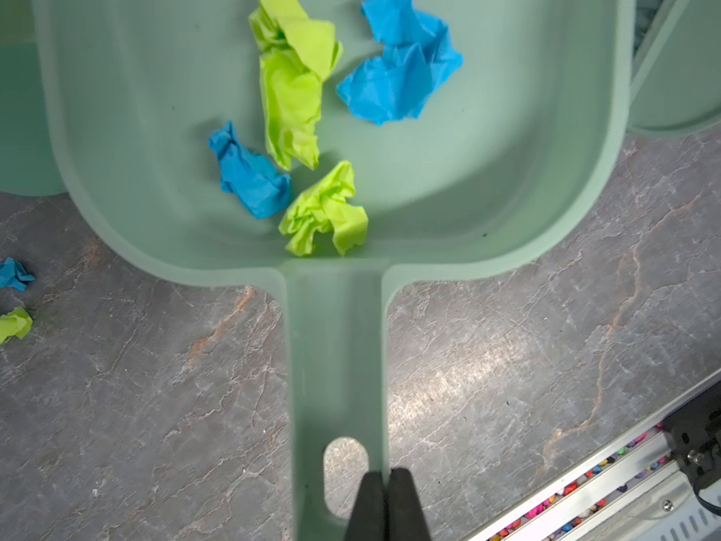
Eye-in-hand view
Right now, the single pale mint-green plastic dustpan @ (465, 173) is 0.096 m from the gripper tips.
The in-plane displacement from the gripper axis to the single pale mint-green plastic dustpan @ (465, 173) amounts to 0.030 m right and 0.072 m up.
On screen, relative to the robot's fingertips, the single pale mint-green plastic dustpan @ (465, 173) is higher.
